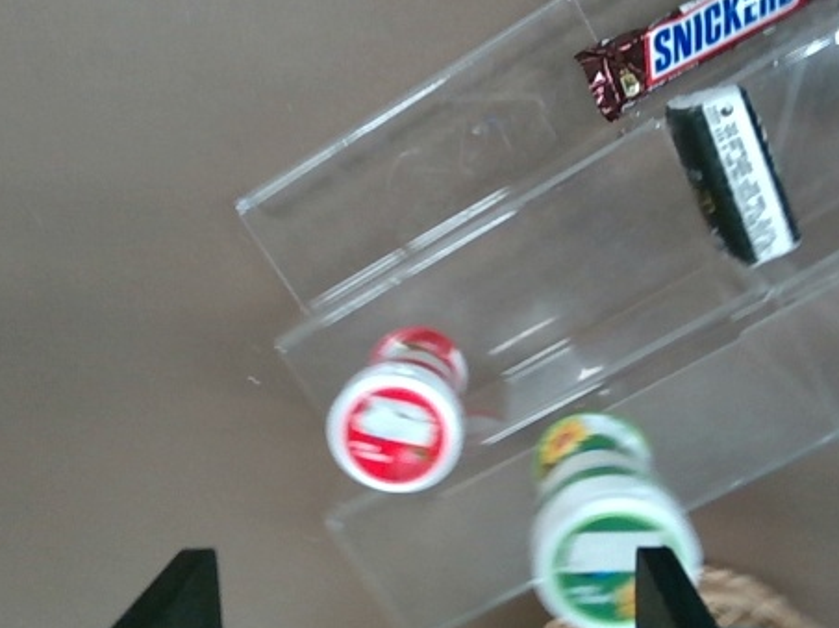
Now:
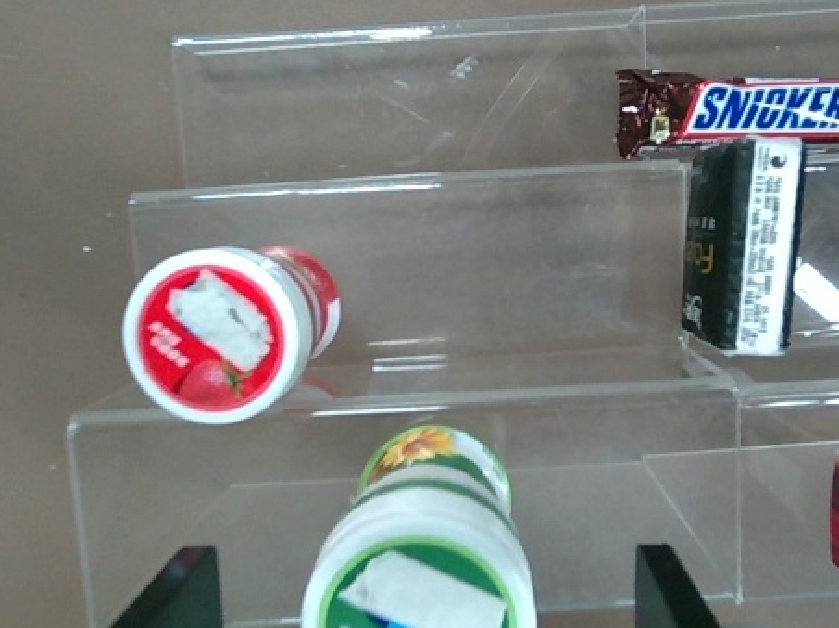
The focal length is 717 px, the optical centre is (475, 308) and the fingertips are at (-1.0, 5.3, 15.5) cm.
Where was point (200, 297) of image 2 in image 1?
[375, 414]
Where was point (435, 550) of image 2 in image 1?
[604, 521]
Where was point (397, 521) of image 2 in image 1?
[573, 514]
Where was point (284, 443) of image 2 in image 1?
[474, 470]
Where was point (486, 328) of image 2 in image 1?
[570, 317]
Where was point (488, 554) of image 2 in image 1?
[637, 509]
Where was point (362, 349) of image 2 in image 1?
[490, 362]
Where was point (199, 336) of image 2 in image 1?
[387, 438]
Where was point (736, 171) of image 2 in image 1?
[698, 134]
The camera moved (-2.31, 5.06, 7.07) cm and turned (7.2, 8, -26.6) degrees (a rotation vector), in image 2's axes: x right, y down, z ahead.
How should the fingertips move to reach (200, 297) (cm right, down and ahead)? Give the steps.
In image 1: (375, 414)
Lens distortion: small
Corrected for the turn = (375, 414) rotated by (-7.2, -8, 26.6) degrees = (209, 427)
Disparity in y = 427 - 297 = 130 px
Pixels from centre = 427 - 308 = 119 px
Depth = (focal length · move down - pixels from centre · move ahead) / disparity = (717 · 5.06 - 119 · 7.07) / 130 = (3628.02 - 841.33) / 130 = 2786.69 / 130 = 21.4 cm
Right of the camera = (x - centre x) · depth / focal length = (200 - 475) · 21.4 / 717 = -8.2 cm
Down from the camera = (y - centre y) · depth / focal length = (297 - 308) · 21.4 / 717 = -0.3 cm
From the fingertips = (right, down, depth) - fingertips = (-8.2, -0.3, 21.4) - (-1.0, 5.3, 15.5) = (-7.2, -5.6, 5.9) cm
Would the fingertips close on that exact spot? no
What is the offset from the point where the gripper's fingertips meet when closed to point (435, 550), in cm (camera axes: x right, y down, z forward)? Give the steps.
In image 1: (604, 521)
Lens distortion: small
Corrected for the turn = (604, 521) rotated by (-7.2, -8, 26.6) degrees = (375, 633)
Disparity in y = 633 - 550 = 83 px
Pixels from centre = 633 - 308 = 325 px
Depth = (focal length · move down - pixels from centre · move ahead) / disparity = (717 · 5.06 - 325 · 7.07) / 83 = (3628.02 - 2297.75) / 83 = 1330.27 / 83 = 16.0 cm
Right of the camera = (x - centre x) · depth / focal length = (435 - 475) · 16.0 / 717 = -0.9 cm
Down from the camera = (y - centre y) · depth / focal length = (550 - 308) · 16.0 / 717 = 5.4 cm
From the fingertips = (right, down, depth) - fingertips = (-0.9, 5.4, 16.0) - (-1.0, 5.3, 15.5) = (0.1, 0.1, 0.5) cm
Would the fingertips close on that exact spot? yes
